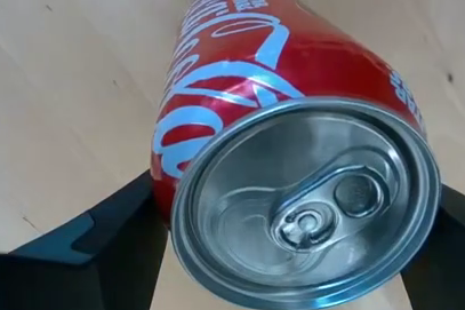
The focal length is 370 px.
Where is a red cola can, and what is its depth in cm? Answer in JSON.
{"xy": [297, 179], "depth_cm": 7.3}
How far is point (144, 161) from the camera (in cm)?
20.2
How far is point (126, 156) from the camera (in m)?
0.201
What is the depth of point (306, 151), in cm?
7.1
